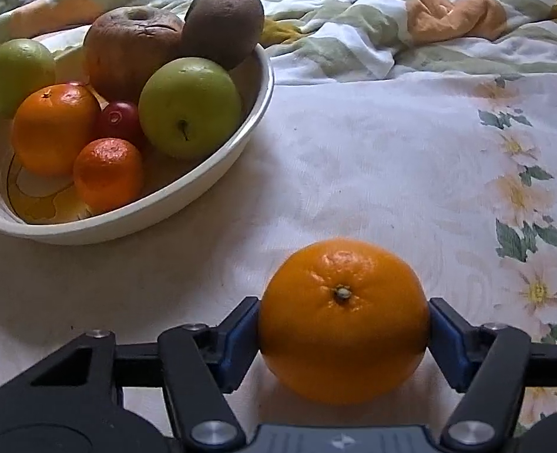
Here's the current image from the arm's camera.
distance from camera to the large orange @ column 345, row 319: 11.1 cm
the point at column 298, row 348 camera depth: 11.4 cm
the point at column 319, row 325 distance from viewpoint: 11.2 cm
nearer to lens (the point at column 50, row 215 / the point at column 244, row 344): the point at column 244, row 344
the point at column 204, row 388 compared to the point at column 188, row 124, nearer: the point at column 204, row 388
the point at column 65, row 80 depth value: 28.3 cm
